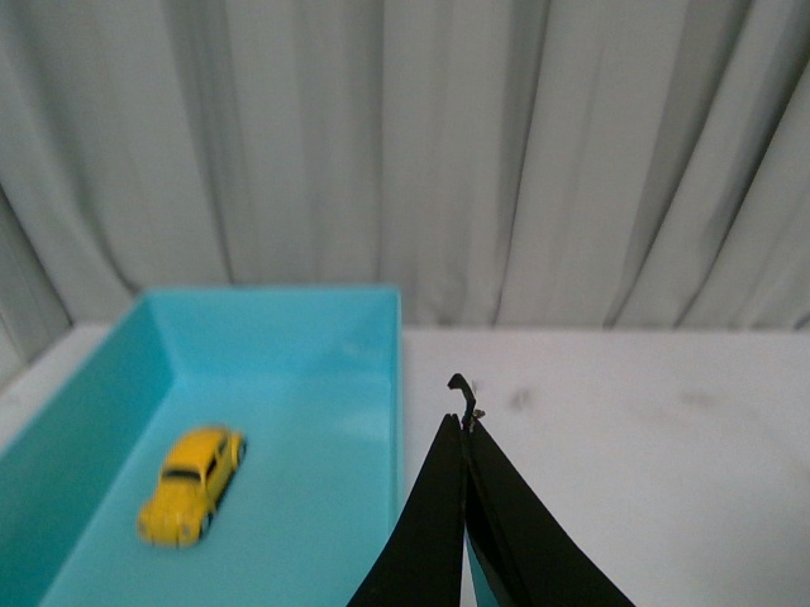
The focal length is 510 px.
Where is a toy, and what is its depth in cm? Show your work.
Position in the image: (200, 464)
Edges: (162, 544), (220, 426)
Span in pixels = sqrt((220 - 162)**2 + (544 - 426)**2) = 131 px
Actual span ~ 9.6 cm
Depth = focal length * actual span / span in pixels = 510 * 9.6 / 131 = 37.4 cm
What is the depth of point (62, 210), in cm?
50.3
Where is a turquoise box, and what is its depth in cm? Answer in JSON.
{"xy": [276, 538], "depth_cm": 36.4}
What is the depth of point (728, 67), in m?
0.42
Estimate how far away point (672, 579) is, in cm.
34.7
